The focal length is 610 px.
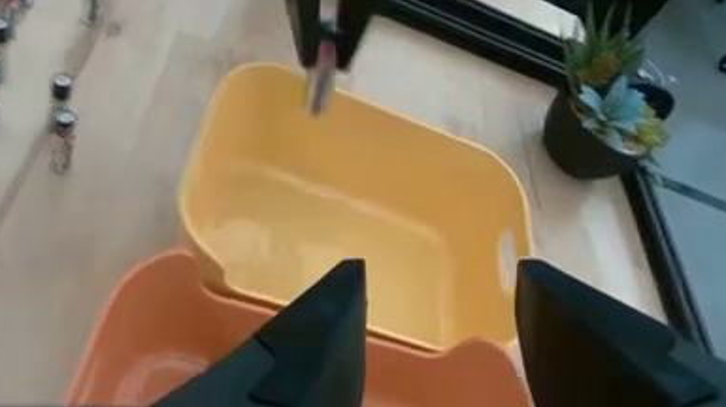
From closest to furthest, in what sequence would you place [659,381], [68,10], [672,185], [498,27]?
[659,381], [68,10], [498,27], [672,185]

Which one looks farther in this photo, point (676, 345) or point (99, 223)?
point (99, 223)

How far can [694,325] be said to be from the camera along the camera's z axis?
0.486 metres

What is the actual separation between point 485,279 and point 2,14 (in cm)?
33.8

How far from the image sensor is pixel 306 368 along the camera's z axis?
0.067 metres

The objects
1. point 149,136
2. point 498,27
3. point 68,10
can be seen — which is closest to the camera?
point 149,136

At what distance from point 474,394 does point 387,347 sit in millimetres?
51

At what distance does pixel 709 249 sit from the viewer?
210.6cm

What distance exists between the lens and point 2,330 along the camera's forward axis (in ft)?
0.954

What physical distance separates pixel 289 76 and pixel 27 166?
154 millimetres

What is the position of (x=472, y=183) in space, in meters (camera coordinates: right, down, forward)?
(0.073, -0.013, 0.406)

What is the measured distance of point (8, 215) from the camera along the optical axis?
32.2 cm

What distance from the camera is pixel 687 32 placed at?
10.796 feet

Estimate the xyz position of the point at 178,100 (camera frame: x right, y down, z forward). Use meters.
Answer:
(-0.125, -0.070, 0.416)

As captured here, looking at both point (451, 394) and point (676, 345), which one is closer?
point (676, 345)

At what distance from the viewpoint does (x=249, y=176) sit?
397 mm

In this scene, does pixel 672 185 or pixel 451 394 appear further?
pixel 672 185

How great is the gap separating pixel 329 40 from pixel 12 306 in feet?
0.651

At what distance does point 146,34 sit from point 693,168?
2.460 m

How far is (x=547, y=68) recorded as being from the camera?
627 millimetres

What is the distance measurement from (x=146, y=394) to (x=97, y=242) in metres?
0.091

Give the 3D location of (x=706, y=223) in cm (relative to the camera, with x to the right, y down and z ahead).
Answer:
(126.9, 7.3, 220.9)

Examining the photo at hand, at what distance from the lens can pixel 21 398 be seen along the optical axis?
278 mm
